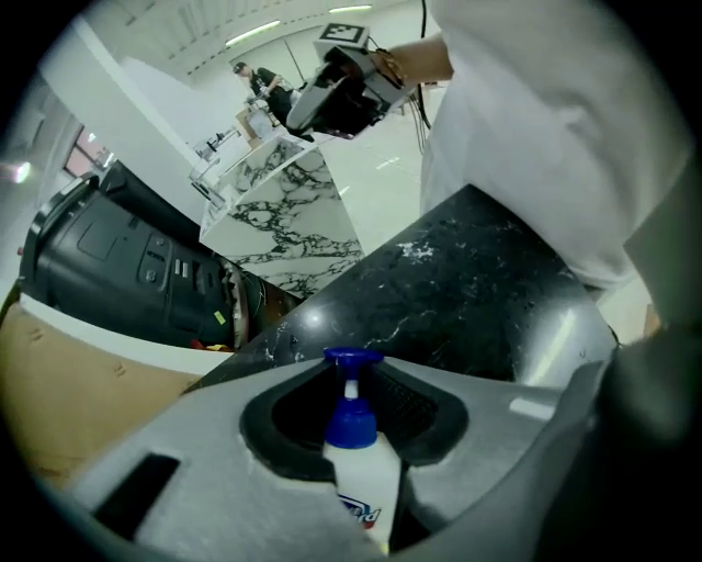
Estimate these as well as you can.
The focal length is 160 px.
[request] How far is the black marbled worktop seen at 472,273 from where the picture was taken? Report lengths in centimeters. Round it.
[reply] I'd estimate 12 centimeters.
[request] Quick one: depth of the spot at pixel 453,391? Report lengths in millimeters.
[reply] Maybe 57 millimeters.
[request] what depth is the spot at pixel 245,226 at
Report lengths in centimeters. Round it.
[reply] Roughly 46 centimeters from the viewpoint.
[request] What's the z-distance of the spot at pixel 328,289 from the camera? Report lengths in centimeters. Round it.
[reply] Roughly 15 centimeters.
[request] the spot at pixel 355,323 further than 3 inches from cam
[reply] yes
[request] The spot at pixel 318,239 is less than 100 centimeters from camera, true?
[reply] yes
